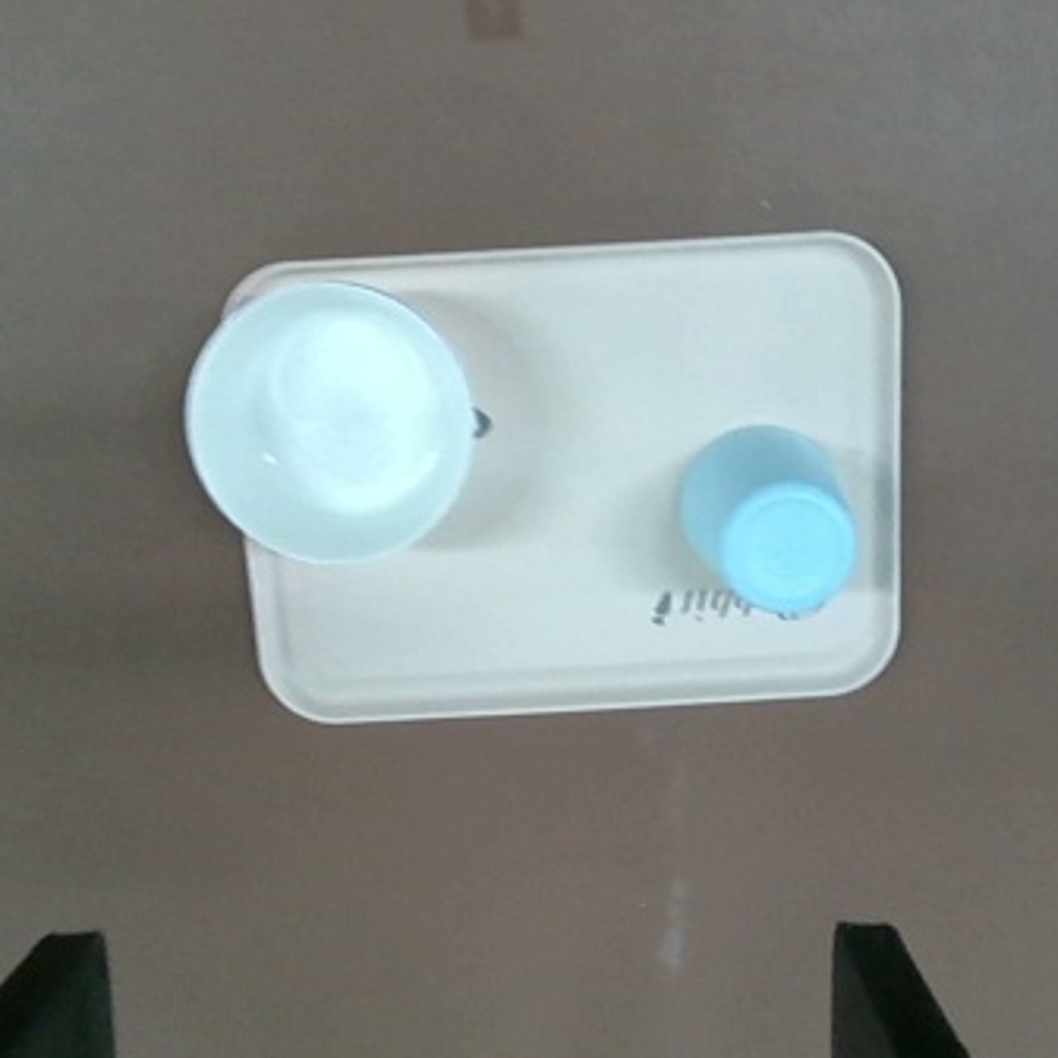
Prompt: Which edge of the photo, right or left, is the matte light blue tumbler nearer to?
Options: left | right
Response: right

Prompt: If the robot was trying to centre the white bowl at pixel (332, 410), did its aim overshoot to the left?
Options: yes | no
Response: no

